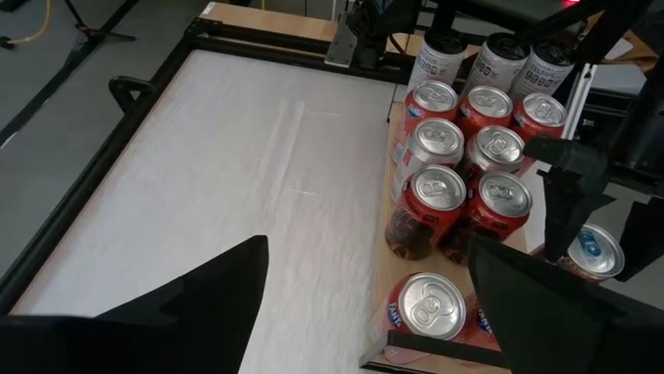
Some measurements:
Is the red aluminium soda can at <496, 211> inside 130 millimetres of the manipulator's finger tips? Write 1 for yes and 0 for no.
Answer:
0
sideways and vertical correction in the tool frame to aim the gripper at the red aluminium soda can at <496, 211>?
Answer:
148 millimetres to the right; 76 millimetres down
